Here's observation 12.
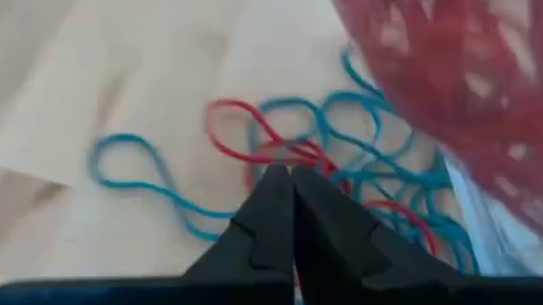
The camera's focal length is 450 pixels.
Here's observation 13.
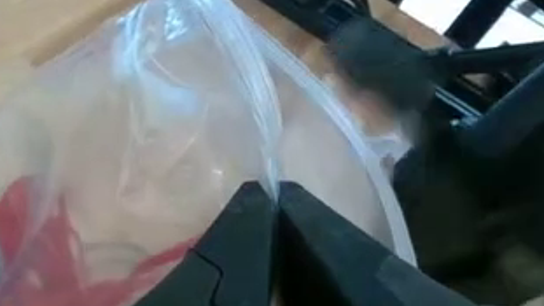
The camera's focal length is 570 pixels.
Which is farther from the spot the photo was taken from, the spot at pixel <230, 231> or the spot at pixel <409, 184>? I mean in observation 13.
the spot at pixel <409, 184>

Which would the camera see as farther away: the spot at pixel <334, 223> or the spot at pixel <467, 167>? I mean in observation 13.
the spot at pixel <467, 167>

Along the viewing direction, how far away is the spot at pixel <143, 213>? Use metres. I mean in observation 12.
0.193 meters

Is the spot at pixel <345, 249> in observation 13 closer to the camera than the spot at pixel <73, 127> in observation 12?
yep

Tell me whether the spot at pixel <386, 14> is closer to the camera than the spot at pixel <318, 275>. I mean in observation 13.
nope

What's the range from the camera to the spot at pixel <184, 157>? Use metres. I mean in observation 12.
0.208 meters

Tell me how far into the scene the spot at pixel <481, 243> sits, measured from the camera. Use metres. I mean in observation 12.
0.215 meters

